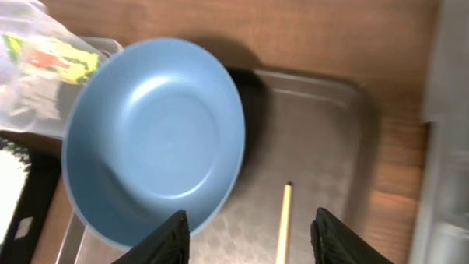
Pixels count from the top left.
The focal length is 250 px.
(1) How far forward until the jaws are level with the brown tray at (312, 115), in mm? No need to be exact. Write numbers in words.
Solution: One hundred fifty-five millimetres.
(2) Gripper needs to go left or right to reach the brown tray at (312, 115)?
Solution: Right.
